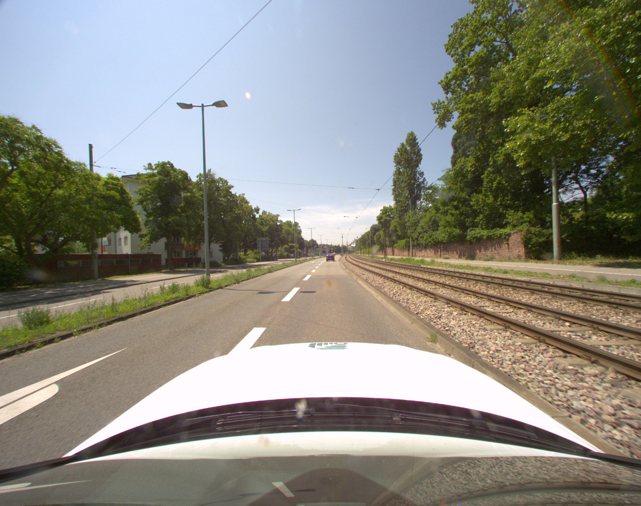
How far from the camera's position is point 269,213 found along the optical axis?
76.8 metres

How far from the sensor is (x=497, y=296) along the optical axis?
6.96m

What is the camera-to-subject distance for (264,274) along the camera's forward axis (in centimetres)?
1850

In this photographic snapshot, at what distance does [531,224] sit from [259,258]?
50.2m

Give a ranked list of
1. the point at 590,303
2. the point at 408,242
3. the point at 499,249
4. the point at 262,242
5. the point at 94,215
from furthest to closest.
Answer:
the point at 262,242 > the point at 408,242 > the point at 499,249 > the point at 94,215 > the point at 590,303

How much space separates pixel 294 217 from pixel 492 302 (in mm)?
34587

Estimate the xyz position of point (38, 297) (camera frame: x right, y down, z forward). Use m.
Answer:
(-13.47, 2.11, 11.26)

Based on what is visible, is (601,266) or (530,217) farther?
(530,217)

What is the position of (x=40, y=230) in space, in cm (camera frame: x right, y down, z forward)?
(-1792, -131, 1511)

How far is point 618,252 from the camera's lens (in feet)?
52.5

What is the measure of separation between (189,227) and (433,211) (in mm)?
34894

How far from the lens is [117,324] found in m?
5.60

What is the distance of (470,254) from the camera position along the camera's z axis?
2431cm

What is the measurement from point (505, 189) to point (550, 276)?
16353 millimetres

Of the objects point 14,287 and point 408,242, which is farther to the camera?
point 408,242

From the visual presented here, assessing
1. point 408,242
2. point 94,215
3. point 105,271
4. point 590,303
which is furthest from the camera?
point 408,242

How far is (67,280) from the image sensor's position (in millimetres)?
19207

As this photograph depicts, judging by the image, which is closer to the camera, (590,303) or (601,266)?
(590,303)

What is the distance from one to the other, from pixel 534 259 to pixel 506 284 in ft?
39.0

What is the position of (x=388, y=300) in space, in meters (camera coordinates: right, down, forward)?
(1.88, 1.42, 7.06)

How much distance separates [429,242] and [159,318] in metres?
33.7

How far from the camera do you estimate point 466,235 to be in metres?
24.2

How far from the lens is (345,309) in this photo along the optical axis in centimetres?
653
